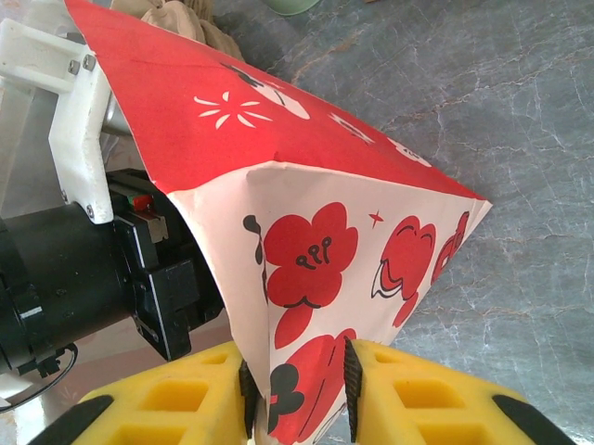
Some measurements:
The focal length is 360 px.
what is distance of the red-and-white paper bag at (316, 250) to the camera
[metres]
0.109

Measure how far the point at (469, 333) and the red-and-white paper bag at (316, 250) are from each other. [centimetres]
23.4

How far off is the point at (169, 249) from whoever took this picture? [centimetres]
14.6

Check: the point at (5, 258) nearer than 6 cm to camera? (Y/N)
N

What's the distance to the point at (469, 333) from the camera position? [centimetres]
28.7

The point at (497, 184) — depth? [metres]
0.279

